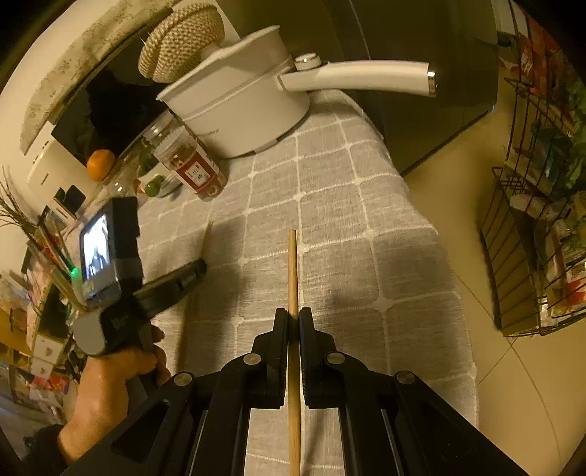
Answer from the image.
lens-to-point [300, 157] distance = 29 cm
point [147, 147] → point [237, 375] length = 48 cm
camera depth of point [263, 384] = 7 cm
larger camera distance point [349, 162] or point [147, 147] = point [147, 147]
